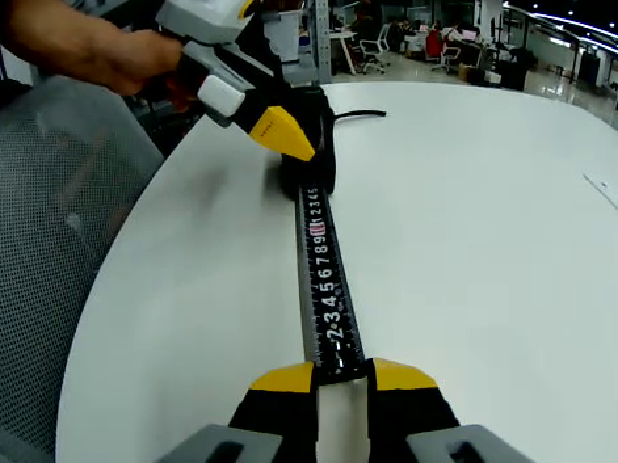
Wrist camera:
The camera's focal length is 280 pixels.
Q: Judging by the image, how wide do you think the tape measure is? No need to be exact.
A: A gripper closing on the tape measure needs an opening of about 25 millimetres.
